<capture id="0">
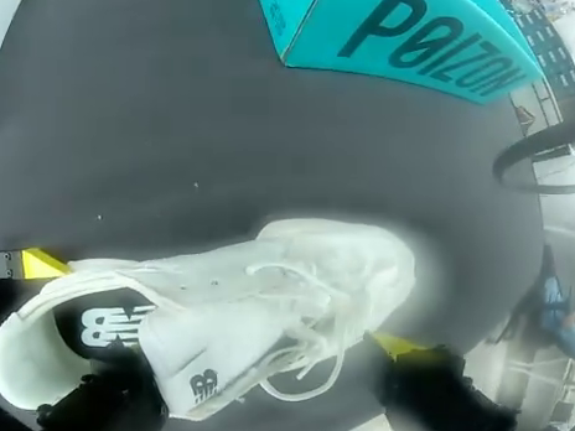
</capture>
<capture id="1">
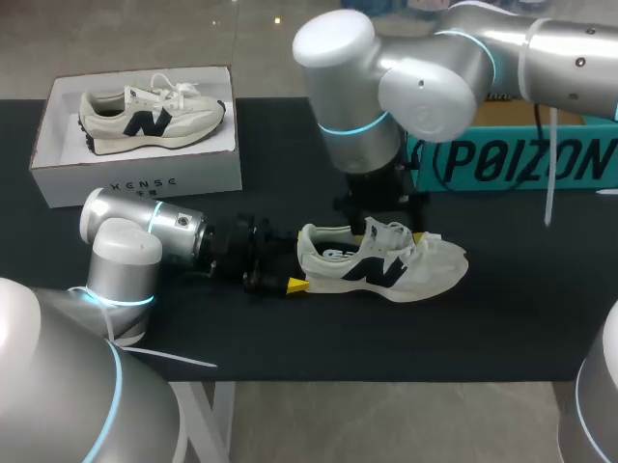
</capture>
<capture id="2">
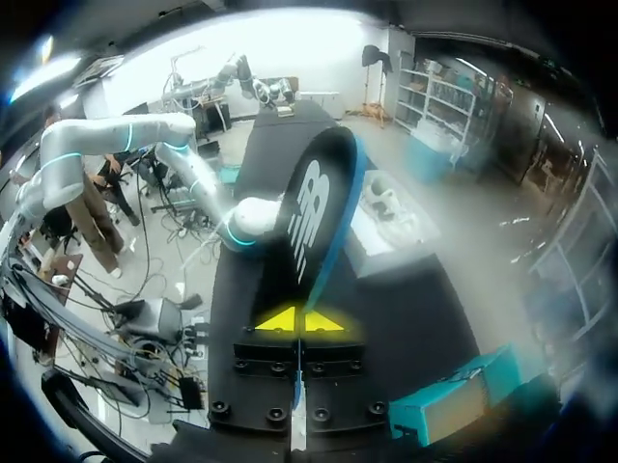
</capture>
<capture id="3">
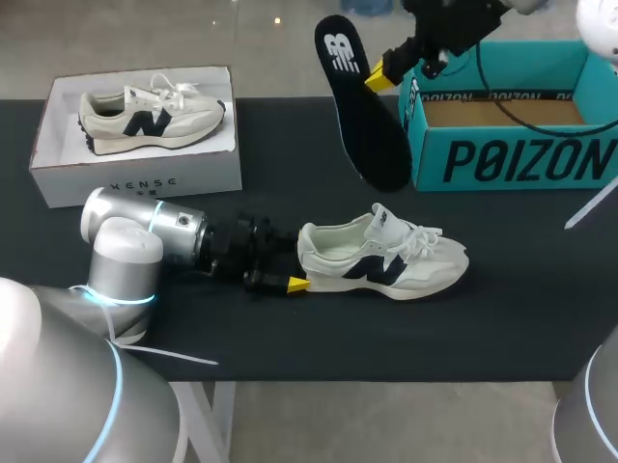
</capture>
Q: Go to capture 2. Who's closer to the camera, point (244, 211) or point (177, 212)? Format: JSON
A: {"estimate": "point (244, 211)"}
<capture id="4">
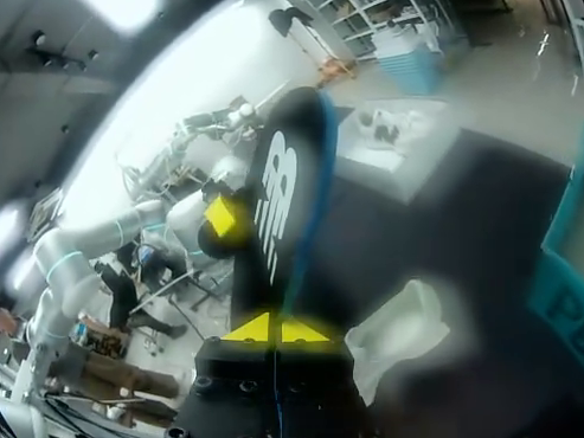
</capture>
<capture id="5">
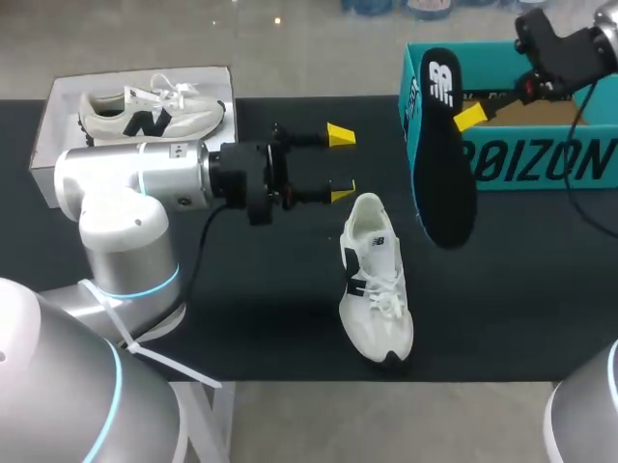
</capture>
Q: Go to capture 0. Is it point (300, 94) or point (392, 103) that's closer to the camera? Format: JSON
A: {"estimate": "point (300, 94)"}
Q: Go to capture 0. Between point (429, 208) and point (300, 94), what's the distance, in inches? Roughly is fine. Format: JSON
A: {"estimate_in": 7}
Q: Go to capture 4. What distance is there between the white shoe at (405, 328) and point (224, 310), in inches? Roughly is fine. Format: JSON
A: {"estimate_in": 80}
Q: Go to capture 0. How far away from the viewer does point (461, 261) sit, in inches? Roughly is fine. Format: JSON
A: {"estimate_in": 11}
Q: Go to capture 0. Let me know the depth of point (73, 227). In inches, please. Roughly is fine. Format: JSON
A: {"estimate_in": 6}
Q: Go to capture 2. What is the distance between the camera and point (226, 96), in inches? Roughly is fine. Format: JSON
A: {"estimate_in": 143}
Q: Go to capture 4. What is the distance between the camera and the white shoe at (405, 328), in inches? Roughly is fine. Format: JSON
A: {"estimate_in": 13}
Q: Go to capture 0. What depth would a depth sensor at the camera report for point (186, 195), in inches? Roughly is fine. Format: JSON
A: {"estimate_in": 8}
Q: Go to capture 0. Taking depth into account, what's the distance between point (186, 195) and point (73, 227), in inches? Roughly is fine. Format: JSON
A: {"estimate_in": 4}
